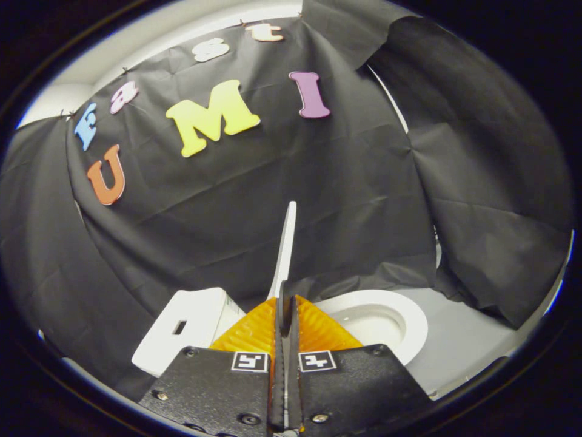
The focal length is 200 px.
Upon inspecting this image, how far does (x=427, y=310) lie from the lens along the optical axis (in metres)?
0.705

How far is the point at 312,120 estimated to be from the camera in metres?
0.824

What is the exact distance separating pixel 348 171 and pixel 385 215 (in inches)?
13.82

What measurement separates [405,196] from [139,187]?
4.700 ft

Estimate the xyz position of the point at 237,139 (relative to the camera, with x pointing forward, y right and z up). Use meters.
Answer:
(0.808, -0.242, 0.419)

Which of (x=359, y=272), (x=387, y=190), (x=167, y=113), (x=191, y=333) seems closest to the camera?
(x=191, y=333)

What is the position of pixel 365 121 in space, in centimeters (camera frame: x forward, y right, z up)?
(81.1, 37.7, 56.0)

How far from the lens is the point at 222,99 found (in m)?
0.712

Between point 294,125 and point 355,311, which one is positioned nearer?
point 355,311

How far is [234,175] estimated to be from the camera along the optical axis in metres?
0.867

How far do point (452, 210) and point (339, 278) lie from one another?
82.4 centimetres

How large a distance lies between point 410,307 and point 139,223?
1291 mm

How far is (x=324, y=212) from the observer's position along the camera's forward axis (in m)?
1.009

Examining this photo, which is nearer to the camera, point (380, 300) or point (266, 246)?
point (380, 300)

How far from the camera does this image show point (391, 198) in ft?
3.167

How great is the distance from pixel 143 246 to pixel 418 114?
1.629 meters

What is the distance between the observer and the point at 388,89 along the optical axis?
0.639 meters

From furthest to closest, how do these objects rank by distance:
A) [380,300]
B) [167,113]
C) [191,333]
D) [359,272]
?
[359,272], [167,113], [380,300], [191,333]

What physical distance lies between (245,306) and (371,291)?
88.9 cm

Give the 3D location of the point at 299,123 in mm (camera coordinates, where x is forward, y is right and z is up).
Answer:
(820, 40, 513)

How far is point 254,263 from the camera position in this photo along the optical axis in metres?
1.040

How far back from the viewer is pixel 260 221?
0.967 meters

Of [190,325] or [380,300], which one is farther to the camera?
[380,300]
